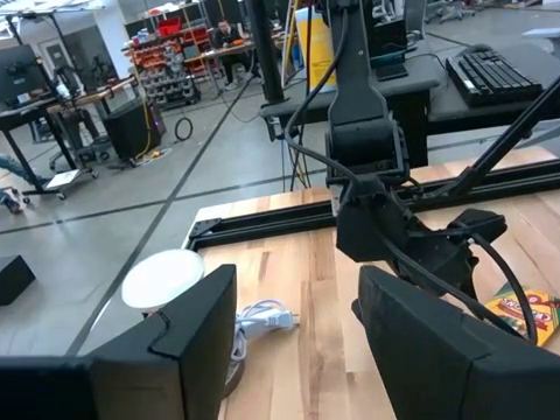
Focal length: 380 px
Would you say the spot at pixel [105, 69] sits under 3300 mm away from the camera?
no
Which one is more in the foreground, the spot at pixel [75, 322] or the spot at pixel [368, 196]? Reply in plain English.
The spot at pixel [368, 196].
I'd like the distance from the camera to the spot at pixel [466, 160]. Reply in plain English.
The spot at pixel [466, 160] sits about 820 mm away.
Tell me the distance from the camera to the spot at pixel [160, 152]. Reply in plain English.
Looks like 4440 mm.
